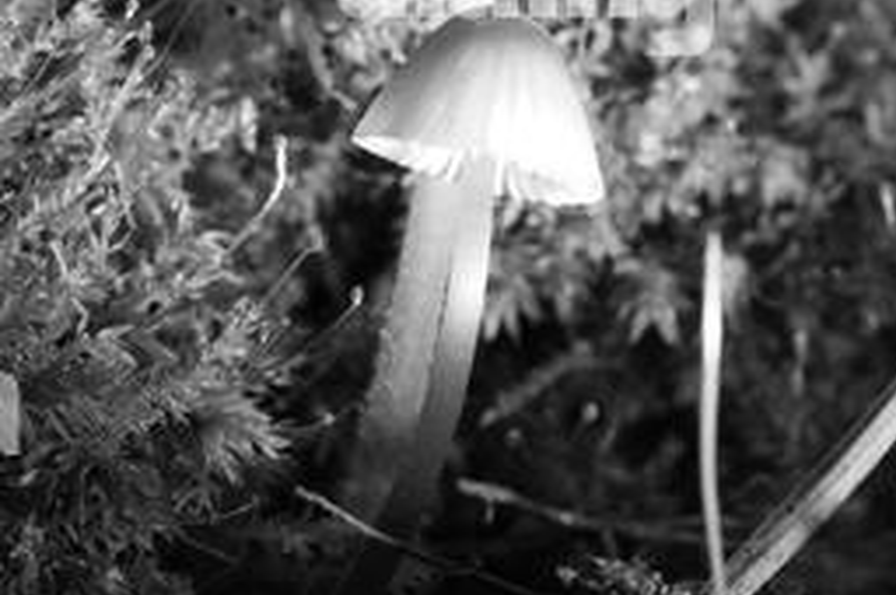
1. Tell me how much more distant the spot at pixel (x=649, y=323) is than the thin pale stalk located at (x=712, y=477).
Depth difference is 0.032 m.
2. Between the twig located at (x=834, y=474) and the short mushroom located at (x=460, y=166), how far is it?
About 0.025 m apart.
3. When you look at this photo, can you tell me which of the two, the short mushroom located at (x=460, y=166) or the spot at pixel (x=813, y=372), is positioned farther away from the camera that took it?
The spot at pixel (x=813, y=372) is further.
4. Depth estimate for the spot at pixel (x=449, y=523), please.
Looks like 0.147 m.
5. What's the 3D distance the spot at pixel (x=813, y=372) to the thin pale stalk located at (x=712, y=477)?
roughly 0.037 m
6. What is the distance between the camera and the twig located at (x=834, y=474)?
Looks like 0.135 m.
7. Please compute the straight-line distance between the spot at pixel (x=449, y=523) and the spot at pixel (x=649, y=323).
~0.017 m
